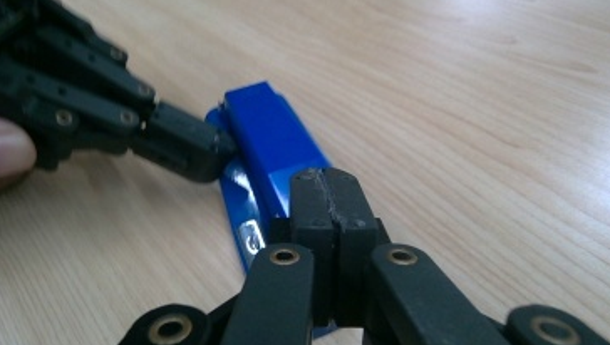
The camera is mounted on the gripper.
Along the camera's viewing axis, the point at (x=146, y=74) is 0.249 m out.
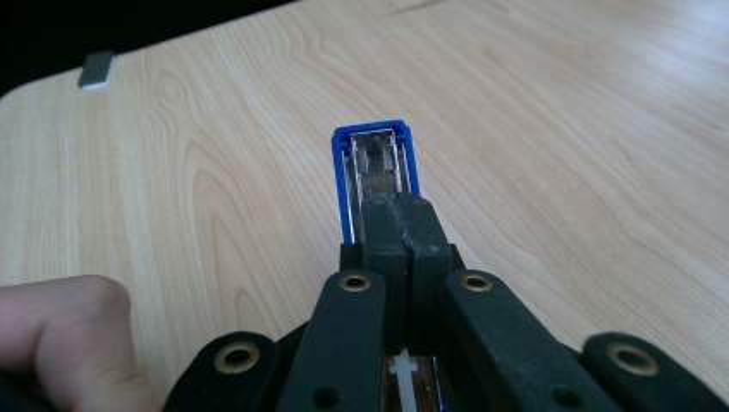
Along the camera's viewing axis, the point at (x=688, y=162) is 0.207 m out.
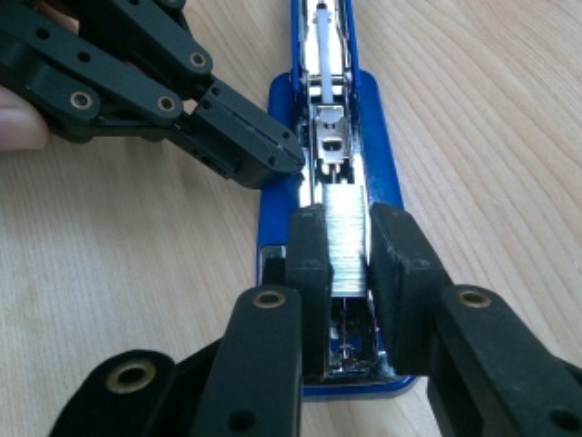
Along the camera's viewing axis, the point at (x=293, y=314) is 0.065 m out.
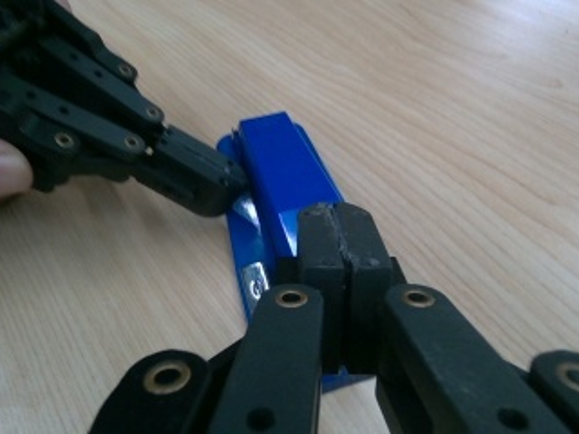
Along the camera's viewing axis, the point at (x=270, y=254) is 0.154 m out.
